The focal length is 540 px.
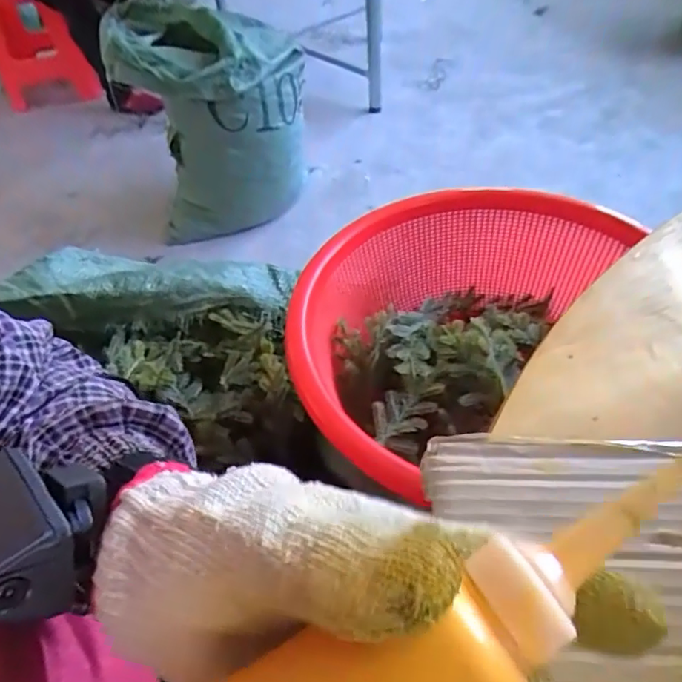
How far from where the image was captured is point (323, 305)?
63.7 centimetres

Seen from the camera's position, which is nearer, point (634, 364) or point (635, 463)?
point (635, 463)

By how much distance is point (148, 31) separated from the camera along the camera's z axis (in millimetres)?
1285

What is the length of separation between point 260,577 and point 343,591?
0.028 meters

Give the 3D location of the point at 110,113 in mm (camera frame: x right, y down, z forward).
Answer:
(-871, -860, 2057)

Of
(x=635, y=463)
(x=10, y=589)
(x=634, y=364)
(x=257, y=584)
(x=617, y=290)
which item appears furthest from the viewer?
(x=617, y=290)

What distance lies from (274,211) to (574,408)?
1.326 metres

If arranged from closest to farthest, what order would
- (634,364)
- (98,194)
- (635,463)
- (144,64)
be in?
(635,463)
(634,364)
(144,64)
(98,194)

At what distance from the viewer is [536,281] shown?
702 mm

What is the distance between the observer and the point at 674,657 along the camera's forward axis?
0.713ft

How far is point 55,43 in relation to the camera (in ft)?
7.073

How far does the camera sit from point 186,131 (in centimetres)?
134.3

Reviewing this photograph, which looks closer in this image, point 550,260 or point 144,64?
point 550,260

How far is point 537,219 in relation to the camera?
2.162 feet

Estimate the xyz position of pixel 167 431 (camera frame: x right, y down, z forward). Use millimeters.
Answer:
(-89, 46, 279)

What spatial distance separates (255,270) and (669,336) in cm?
54.2

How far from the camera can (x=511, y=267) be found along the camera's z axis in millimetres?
705

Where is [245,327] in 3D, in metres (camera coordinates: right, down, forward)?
(-0.124, -0.018, 0.708)

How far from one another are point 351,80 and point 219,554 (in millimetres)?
1912

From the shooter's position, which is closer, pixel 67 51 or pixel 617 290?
pixel 617 290

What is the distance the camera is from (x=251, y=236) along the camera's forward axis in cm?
154.2

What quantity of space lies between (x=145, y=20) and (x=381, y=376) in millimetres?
1186

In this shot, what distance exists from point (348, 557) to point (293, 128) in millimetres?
1395
